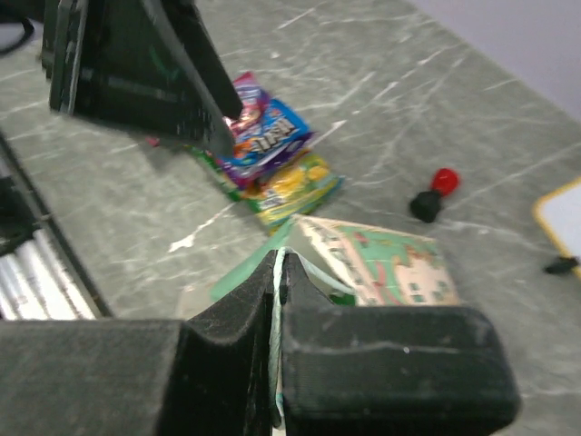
the depth at pixel 219,252, in meters? Just the number.
Answer: 0.487
What is the depth value of pixel 438,174, in meters? Just the number.
Answer: 0.492
Of pixel 458,220 and pixel 447,391, is the latter farther from the camera?
Answer: no
Tell me whether pixel 540,153 is closer to the camera than pixel 58,25.
Answer: no
From this vantage point, how far off is pixel 113,231, in meters? Just the number.
Answer: 0.504
How far do you reckon pixel 458,220 is from pixel 447,391, in meters? Just the number.
Answer: 0.504
